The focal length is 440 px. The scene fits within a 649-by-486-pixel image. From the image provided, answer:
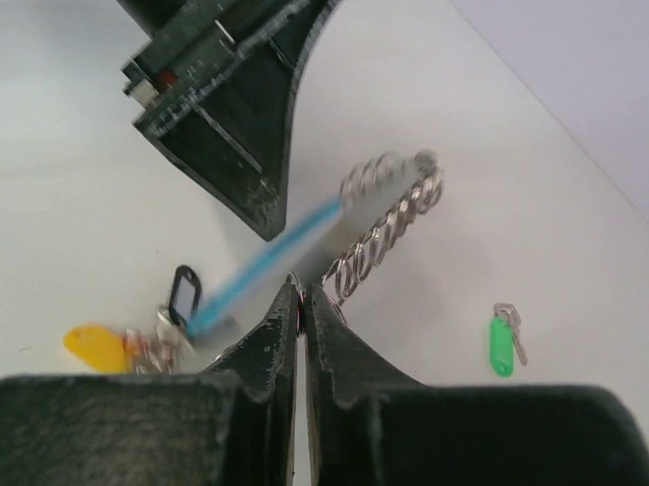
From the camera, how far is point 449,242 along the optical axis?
1.288 ft

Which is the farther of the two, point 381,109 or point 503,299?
point 381,109

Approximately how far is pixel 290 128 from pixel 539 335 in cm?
29.6

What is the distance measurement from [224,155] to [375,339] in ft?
0.582

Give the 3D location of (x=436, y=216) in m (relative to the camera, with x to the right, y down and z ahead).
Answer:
(0.103, -0.025, 0.406)

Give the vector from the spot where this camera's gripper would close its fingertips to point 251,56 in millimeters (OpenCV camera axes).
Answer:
(-20, -90, 19)

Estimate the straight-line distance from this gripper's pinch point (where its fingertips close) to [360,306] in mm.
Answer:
174

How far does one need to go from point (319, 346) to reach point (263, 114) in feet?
0.397

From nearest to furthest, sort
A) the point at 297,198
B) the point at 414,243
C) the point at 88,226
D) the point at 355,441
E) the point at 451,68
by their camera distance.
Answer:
the point at 355,441 < the point at 88,226 < the point at 297,198 < the point at 414,243 < the point at 451,68

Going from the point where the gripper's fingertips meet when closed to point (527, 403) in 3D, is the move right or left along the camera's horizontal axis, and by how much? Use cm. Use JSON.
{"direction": "right", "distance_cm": 2.3}

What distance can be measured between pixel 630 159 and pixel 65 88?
62.3 centimetres

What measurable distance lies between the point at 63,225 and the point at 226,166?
143mm

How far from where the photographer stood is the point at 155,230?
0.287m

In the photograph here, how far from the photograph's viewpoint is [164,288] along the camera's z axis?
26.8cm

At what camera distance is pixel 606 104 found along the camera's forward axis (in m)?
0.562

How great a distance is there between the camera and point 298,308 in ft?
0.399

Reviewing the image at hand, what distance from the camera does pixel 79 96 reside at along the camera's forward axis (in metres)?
0.325

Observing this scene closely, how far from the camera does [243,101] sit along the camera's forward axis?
0.177 metres

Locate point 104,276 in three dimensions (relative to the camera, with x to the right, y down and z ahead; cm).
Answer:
(-13.3, 2.0, 25.7)

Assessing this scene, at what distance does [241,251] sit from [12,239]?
0.453ft

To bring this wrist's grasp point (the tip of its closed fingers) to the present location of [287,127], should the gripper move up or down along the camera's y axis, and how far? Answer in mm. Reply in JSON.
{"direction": "up", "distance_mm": 67}

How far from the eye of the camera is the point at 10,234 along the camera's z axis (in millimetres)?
249

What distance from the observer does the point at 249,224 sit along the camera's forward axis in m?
0.208

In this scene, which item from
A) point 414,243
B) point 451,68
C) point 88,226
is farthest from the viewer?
point 451,68

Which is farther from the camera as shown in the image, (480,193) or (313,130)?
(480,193)

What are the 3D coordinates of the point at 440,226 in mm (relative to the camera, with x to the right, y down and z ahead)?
(105, -15, 401)

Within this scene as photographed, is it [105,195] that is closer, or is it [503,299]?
[105,195]
